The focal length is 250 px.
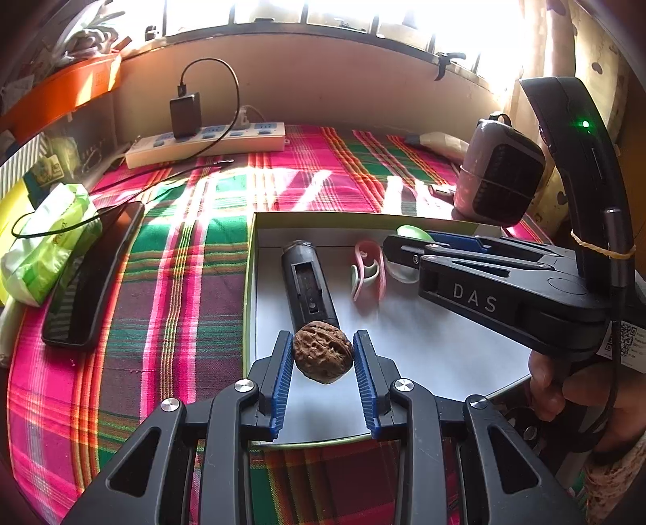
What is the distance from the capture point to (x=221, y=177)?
0.257m

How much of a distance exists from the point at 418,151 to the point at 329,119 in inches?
7.51

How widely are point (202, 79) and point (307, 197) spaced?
36.5 centimetres

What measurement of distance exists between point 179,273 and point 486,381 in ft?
0.788

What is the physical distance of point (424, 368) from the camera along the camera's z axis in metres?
0.144

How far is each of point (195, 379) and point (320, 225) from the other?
0.135 meters

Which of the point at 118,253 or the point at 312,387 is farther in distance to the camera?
the point at 118,253

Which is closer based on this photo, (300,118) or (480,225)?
(480,225)

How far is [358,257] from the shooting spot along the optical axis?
0.563ft

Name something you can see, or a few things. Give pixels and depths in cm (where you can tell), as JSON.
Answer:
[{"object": "dark phone", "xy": [93, 278]}, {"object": "white-lined box", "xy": [424, 347], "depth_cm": 15.3}, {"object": "brown walnut", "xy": [321, 355], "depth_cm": 10.4}, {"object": "tissue pack", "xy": [48, 242]}]

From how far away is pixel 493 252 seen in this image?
5.39 inches

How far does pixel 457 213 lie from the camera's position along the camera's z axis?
0.897ft

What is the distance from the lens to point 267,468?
0.097 meters

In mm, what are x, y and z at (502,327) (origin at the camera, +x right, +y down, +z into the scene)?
(61, 18, 67)

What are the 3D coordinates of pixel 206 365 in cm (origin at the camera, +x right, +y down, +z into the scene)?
(-6.8, 5.3, 12.8)

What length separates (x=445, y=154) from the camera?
399mm

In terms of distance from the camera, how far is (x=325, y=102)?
409 millimetres

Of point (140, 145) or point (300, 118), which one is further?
point (300, 118)
